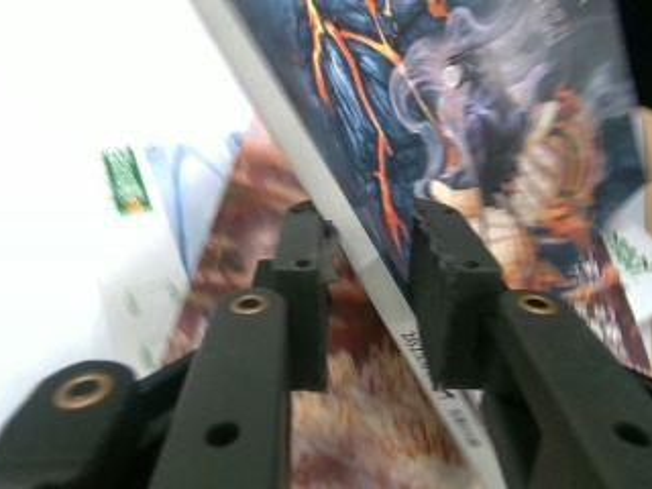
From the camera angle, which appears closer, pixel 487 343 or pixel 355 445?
pixel 487 343

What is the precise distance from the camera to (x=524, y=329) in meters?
0.07

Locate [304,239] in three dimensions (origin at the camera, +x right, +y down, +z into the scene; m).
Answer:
(-0.004, -0.001, 0.091)

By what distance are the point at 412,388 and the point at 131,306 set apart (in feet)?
0.35

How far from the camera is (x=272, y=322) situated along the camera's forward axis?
2.76 inches

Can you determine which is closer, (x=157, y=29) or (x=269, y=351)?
(x=269, y=351)

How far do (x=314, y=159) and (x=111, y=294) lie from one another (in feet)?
0.36

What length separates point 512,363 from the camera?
0.07 m

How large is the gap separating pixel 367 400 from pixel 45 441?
11.2 centimetres

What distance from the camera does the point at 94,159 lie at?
21.6 cm

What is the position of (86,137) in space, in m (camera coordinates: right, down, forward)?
(-0.134, -0.060, 0.251)

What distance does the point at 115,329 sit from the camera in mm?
161

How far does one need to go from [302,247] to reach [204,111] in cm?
22.3

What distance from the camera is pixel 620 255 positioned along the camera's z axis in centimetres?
22.0

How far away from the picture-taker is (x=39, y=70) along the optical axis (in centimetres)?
28.7

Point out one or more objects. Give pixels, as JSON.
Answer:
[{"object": "magazine", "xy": [479, 123]}]

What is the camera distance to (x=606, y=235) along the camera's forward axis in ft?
0.75

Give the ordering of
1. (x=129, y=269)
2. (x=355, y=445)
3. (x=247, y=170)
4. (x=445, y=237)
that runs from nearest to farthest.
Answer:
(x=445, y=237) → (x=355, y=445) → (x=129, y=269) → (x=247, y=170)
